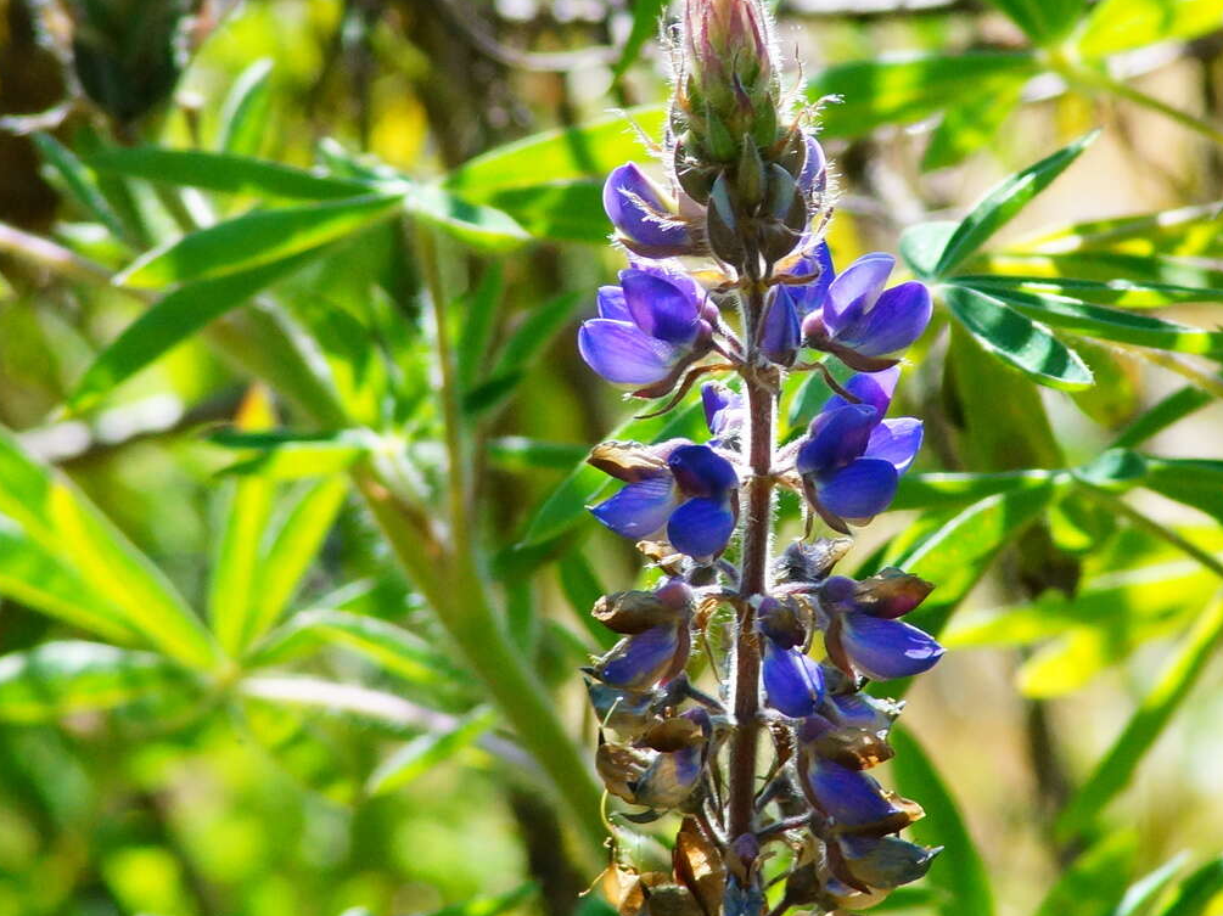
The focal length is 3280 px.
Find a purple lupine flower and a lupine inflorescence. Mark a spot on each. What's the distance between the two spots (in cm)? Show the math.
Purple lupine flower: at (857, 453), depth ≈ 40.9 cm
Lupine inflorescence: at (750, 612), depth ≈ 39.6 cm
Offset across the image ≈ 2.3 cm
Depth offset = 40.9 - 39.6 = 1.3 cm
Straight-line distance = sqrt(offset across the image^2 + depth offset^2) = sqrt(2.3^2 + 1.3^2) = 2.6 cm
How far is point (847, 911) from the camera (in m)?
0.405
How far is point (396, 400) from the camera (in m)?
0.578
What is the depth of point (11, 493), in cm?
60.7
